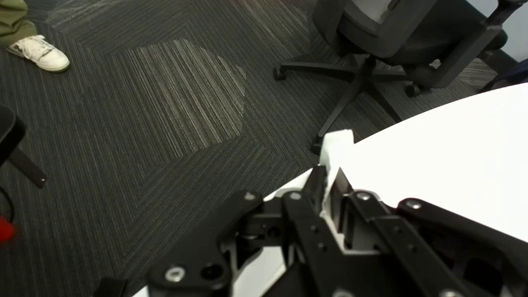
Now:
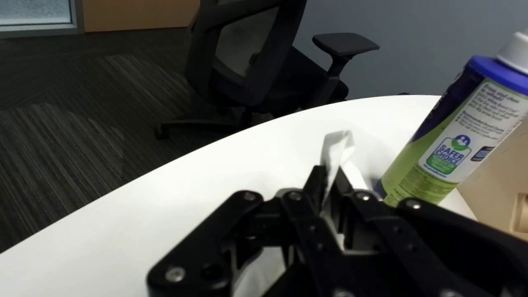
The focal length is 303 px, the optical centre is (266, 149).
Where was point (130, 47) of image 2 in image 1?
out of view
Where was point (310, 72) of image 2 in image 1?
[460, 16]
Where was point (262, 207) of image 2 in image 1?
on the gripper
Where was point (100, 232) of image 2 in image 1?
hidden
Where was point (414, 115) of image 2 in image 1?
out of view
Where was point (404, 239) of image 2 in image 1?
on the gripper
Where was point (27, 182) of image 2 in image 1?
[172, 111]
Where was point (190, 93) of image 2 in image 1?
[309, 31]
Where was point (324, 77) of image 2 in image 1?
[482, 25]
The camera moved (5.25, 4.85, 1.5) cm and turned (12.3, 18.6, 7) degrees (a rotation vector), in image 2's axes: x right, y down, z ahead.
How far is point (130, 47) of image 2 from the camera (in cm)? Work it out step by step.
Same point in image 1: out of view, so can't triangulate
Depth by eye ≈ 184.1 cm
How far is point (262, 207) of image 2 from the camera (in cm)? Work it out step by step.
Same point in image 1: it moves with the camera, so can't triangulate
Depth by eye ≈ 11.8 cm
